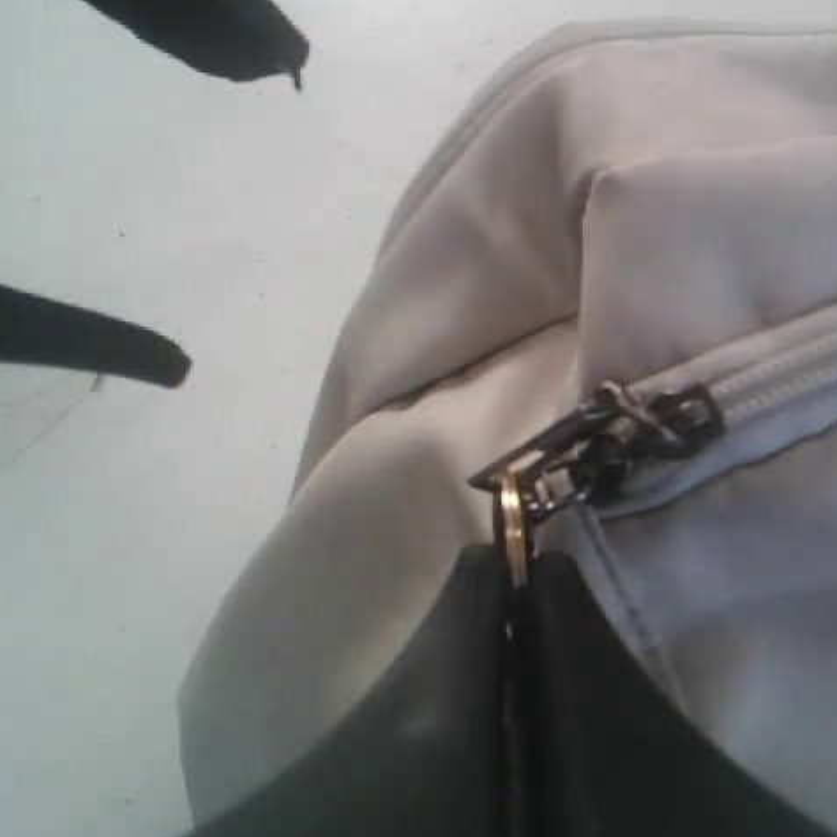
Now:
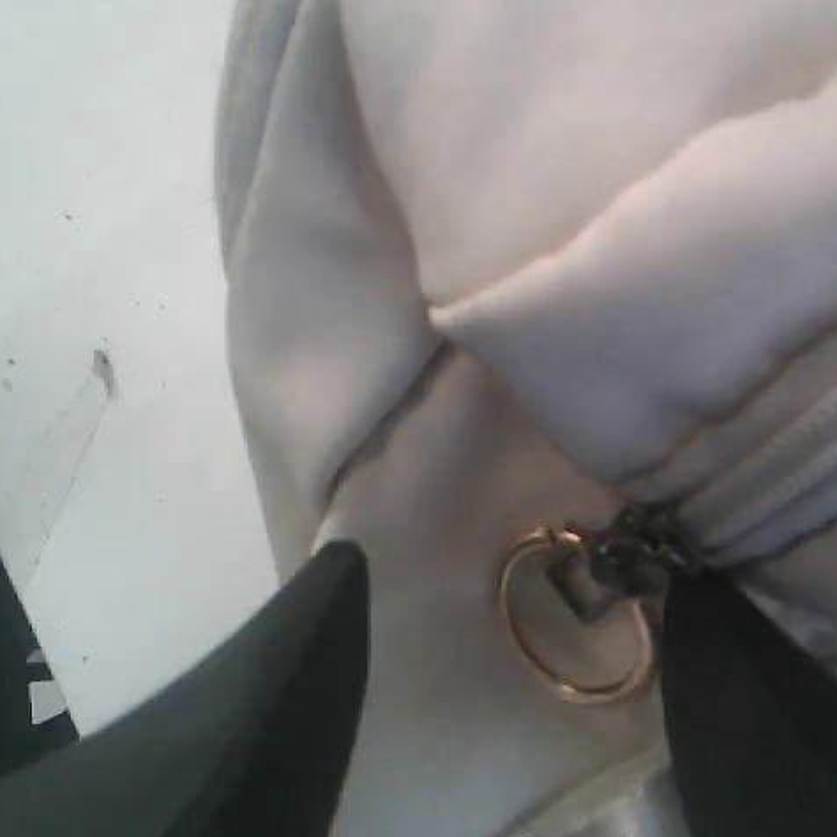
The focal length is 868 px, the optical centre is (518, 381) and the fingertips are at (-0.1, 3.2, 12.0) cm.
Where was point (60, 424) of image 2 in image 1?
[32, 401]
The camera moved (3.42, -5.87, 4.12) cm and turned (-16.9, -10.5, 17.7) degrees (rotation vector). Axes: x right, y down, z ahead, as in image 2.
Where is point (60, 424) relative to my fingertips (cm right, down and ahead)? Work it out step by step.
Match in image 1: (32, 401)
Lens distortion: small
With the camera's turn undone = (32, 401) rotated by (16.9, 10.5, -17.7) degrees = (206, 268)
Disparity in y = 268 - 424 = -156 px
Pixels from centre = 268 - 381 = -113 px
Depth = (focal length * move down - pixels from centre * move ahead) / disparity = (868 * (-5.87) - (-113) * 4.12) / (-156) = (-5095.16 - (-465.56)) / (-156) = -4629.6 / (-156) = 29.7 cm
Right of the camera ≈ -15.5 cm
Down from the camera ≈ 1.5 cm
Offset = (right, down, depth) - fingertips = (-15.5, 1.5, 29.7) - (-0.1, 3.2, 12.0) = (-15.4, -1.7, 17.7) cm
Would closing now pinch that exact spot? no
